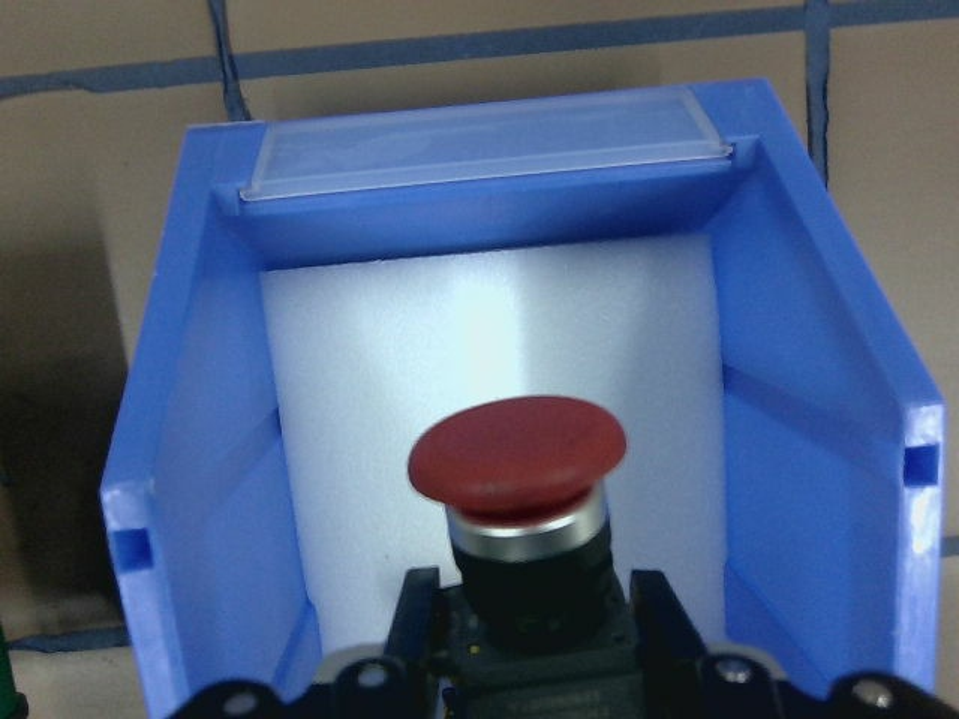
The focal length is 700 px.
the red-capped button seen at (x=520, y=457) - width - 4.4 cm
